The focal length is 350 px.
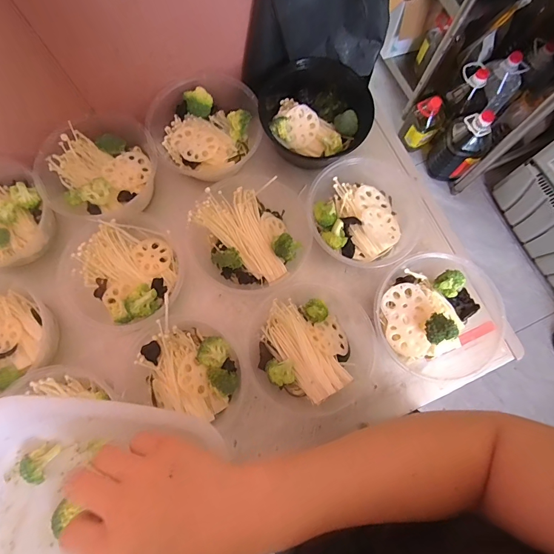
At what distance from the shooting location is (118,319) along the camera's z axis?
46.1 centimetres

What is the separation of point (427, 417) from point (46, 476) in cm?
33.6

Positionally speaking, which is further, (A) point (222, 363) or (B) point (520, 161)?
(B) point (520, 161)

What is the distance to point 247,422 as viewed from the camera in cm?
49.6

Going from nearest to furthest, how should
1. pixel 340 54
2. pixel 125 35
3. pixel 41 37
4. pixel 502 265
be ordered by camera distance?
pixel 41 37 → pixel 125 35 → pixel 340 54 → pixel 502 265

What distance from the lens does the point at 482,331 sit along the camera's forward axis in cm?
49.7

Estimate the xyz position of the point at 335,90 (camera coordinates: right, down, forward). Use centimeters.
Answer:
(9.3, -29.6, 55.8)

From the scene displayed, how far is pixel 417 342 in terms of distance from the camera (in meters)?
0.468

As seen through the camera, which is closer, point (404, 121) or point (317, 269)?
point (317, 269)

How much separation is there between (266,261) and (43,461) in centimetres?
32.5

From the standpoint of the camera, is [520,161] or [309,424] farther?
[520,161]

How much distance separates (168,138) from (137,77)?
88 mm

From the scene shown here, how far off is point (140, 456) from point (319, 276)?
0.348 metres

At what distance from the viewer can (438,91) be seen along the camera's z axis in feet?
5.141

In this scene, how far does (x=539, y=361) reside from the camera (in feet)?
4.514

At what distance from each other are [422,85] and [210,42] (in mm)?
1251

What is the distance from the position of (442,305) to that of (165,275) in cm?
39.0

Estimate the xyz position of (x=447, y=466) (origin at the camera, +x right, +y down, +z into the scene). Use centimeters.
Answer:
(13.0, 14.4, 26.8)

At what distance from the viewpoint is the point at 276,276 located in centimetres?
49.6

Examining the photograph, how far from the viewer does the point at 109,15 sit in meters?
0.423

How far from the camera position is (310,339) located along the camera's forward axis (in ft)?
1.545

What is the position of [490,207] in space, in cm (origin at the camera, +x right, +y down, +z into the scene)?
(92.2, -30.0, 151.7)

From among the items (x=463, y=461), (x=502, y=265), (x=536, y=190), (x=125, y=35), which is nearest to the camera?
(x=463, y=461)
